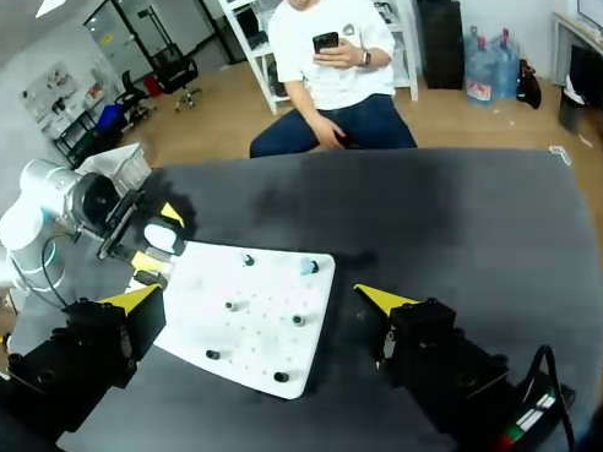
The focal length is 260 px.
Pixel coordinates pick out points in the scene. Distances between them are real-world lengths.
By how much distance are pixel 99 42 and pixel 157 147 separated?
315.0 cm

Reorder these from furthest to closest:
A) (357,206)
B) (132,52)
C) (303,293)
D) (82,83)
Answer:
(132,52) > (82,83) > (357,206) > (303,293)

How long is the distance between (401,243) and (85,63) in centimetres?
523.2

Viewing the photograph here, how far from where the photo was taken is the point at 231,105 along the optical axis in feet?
7.903

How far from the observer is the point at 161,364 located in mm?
257

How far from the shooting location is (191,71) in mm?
2536

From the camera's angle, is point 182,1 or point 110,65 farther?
point 110,65

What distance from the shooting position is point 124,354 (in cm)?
6.2

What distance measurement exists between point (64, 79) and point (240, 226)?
4.799 m

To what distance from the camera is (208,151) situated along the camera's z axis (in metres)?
1.999

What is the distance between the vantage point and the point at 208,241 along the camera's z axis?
0.359 metres

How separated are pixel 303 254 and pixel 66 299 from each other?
50.9 cm

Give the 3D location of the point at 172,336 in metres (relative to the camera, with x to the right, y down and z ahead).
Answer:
(-0.154, 0.142, 0.273)

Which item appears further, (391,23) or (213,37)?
(213,37)

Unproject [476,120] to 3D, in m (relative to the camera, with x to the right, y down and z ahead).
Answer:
(1.177, -0.637, 1.318)

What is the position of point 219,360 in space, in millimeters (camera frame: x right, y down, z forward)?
(-82, 148, 244)

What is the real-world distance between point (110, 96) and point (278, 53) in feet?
14.538

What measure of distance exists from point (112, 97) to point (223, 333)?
5071 mm

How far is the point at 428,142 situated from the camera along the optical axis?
135.7 centimetres

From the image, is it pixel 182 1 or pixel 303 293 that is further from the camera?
pixel 182 1

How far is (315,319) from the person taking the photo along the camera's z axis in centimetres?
24.9

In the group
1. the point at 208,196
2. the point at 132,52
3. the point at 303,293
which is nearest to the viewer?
the point at 303,293

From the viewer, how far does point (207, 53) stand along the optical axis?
351.6 centimetres
